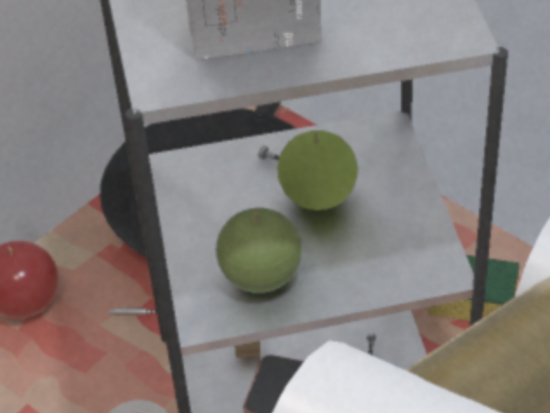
The depth of the surface at (91, 188) is 66.5 inches.
The distance from the camera to the surface at (502, 276) is 53.6 inches.
From where the picture was taken, the surface at (398, 216) is about 44.7 inches away.
From the viewpoint of this photo, the surface at (269, 203) is 45.4 inches away.
